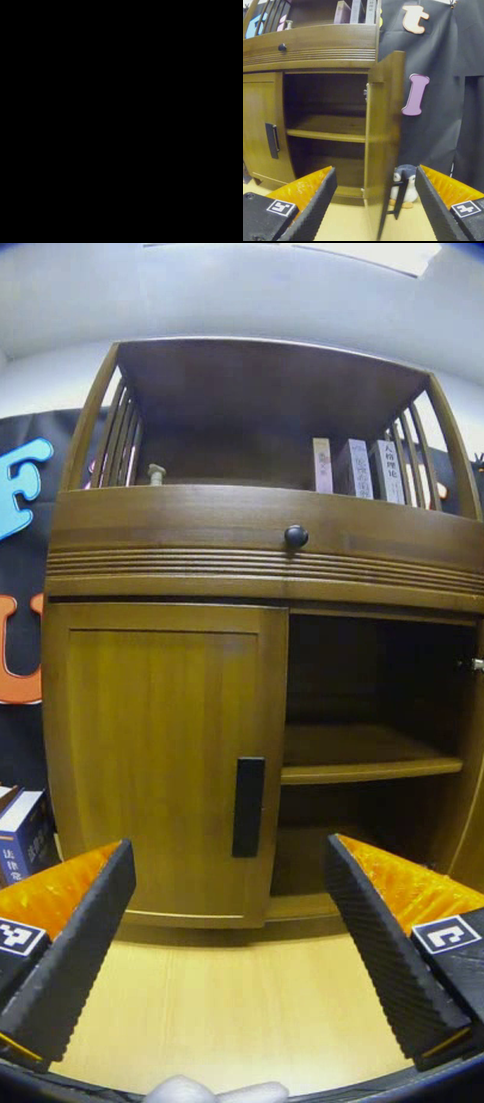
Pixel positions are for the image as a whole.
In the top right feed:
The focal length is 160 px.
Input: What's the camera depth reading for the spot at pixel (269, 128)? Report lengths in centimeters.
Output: The spot at pixel (269, 128) sits about 44.2 cm away.
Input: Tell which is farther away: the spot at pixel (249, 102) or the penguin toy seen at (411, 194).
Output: The farther one is the penguin toy seen at (411, 194).
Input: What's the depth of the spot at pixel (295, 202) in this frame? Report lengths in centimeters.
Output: Looks like 8.7 cm.
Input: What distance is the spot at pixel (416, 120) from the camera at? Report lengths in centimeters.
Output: The depth is 100.1 cm.
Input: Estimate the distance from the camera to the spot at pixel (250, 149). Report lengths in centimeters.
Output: It's 52.4 cm away.
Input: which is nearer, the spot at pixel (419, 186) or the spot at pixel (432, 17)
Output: The spot at pixel (419, 186) is nearer.
